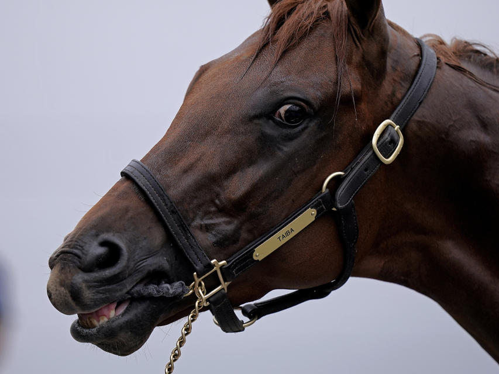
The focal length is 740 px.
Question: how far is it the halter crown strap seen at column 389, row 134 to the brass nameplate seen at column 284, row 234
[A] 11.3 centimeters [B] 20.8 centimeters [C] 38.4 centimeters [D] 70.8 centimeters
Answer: B

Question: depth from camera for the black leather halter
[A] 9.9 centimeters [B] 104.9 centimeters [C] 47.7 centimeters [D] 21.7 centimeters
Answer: B

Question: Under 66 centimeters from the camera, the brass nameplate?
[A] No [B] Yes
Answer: A

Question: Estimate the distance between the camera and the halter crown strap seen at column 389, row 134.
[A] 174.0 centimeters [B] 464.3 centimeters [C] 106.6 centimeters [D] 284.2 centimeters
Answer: C

